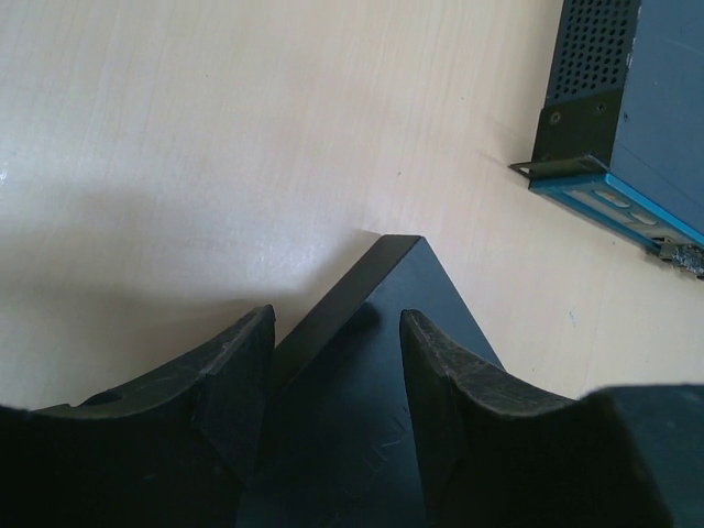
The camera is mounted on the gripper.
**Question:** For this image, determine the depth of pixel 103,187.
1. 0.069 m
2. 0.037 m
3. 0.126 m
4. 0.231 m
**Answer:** 3

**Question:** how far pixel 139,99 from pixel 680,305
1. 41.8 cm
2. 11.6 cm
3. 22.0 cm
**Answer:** 1

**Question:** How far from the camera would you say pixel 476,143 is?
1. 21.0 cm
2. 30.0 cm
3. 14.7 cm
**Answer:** 1

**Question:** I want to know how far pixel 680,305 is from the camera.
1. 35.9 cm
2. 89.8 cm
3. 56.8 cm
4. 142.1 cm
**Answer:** 1

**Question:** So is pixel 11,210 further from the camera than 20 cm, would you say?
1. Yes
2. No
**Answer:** 2

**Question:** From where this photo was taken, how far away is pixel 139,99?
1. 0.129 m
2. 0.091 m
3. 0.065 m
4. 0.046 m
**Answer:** 1

